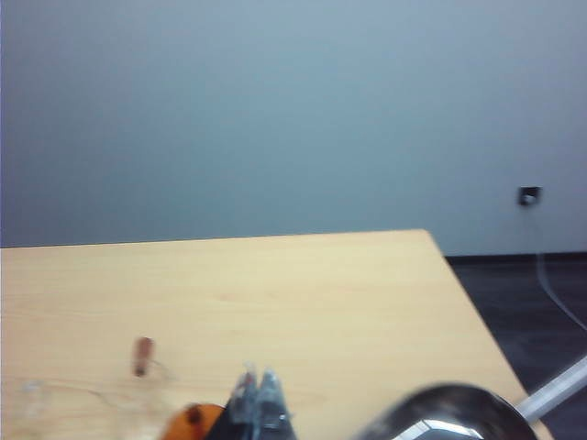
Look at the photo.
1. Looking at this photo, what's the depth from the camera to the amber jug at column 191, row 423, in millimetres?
roughly 345 mm
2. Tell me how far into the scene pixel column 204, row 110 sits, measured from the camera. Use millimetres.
roughly 1665 mm
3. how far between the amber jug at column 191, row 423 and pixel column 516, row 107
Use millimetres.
roughly 1818 mm
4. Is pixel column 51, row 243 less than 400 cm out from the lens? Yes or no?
yes
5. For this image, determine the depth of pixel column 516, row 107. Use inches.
roughly 68.3 in
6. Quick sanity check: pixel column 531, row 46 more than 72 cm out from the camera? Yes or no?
yes
